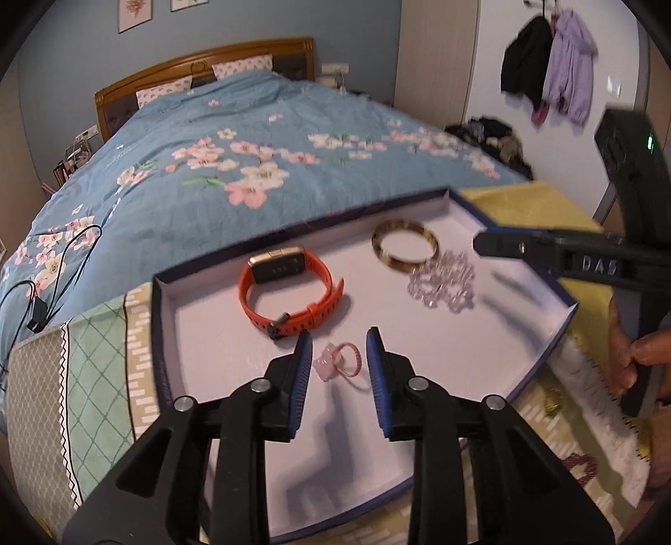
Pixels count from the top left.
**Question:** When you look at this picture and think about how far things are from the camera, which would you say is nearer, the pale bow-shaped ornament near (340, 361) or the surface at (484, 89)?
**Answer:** the pale bow-shaped ornament near (340, 361)

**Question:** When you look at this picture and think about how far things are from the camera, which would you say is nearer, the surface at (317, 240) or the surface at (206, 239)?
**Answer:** the surface at (317, 240)

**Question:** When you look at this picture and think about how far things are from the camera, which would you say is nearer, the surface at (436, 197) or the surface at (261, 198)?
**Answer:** the surface at (436, 197)

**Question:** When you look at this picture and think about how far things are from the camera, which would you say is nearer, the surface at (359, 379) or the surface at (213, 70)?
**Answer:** the surface at (359, 379)

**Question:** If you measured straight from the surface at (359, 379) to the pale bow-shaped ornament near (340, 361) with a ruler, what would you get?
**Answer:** approximately 0.017 meters

